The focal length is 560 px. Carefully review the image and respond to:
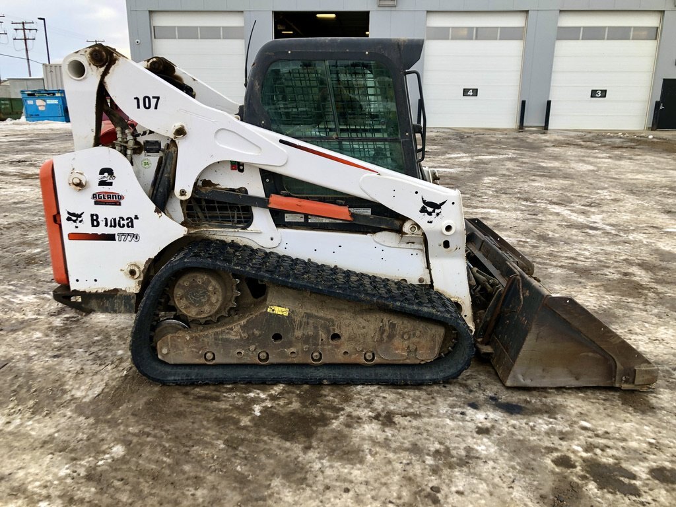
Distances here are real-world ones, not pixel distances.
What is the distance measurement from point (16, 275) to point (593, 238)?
21.2ft

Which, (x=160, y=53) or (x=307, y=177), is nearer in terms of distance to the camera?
(x=307, y=177)

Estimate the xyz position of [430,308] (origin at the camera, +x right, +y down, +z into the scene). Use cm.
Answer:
(54, 32, 322)

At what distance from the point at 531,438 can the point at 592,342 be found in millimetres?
780

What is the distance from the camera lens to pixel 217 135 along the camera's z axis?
10.9 feet

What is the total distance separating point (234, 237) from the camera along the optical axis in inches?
139

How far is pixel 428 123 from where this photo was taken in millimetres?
21844

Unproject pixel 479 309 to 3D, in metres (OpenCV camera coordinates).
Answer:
(1.04, 0.42, 4.10)

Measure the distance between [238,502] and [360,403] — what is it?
0.99 metres

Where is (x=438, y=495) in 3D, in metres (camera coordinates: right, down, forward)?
(0.45, 1.08, 2.49)

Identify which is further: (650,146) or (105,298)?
(650,146)

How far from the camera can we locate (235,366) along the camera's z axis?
3.43 m

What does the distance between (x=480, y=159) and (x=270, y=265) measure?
11.2 meters

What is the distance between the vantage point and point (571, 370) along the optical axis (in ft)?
11.1

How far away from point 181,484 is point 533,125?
70.7 ft

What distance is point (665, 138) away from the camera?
18656 millimetres

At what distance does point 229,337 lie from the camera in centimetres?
335

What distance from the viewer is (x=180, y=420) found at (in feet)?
9.99

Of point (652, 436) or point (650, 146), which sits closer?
point (652, 436)

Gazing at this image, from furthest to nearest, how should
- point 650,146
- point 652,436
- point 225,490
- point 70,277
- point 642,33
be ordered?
point 642,33 > point 650,146 > point 70,277 > point 652,436 > point 225,490

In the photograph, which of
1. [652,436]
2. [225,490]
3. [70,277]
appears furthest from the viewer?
[70,277]

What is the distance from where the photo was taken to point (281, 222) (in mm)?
3549

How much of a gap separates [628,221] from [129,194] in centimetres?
686
